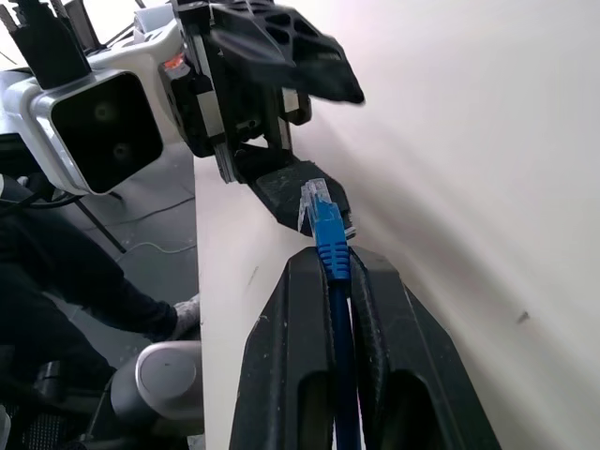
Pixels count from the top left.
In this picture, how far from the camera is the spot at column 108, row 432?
0.362 m
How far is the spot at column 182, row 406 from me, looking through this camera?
0.365 m
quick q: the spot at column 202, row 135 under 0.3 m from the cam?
yes
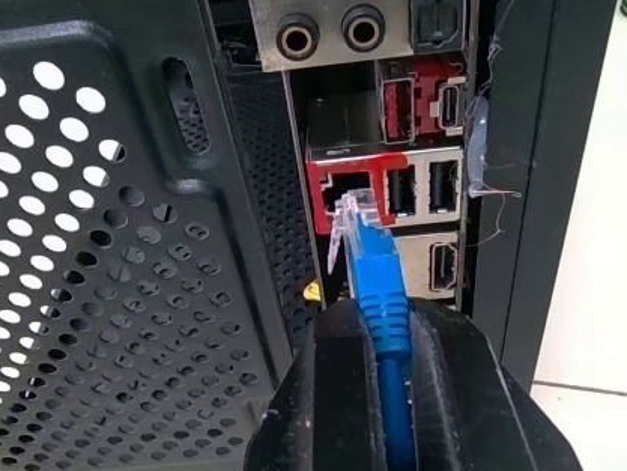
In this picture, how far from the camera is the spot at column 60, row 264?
0.132 m
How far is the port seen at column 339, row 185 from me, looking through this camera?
0.123 m
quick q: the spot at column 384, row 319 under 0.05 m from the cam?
no
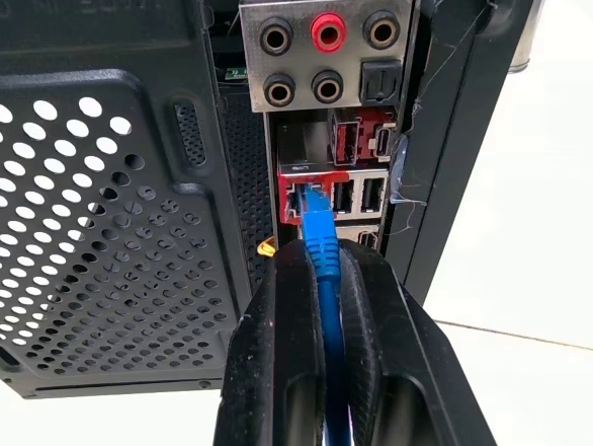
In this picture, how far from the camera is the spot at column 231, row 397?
0.058 m
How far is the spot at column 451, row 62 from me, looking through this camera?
0.091 m
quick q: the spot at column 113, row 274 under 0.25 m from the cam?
yes
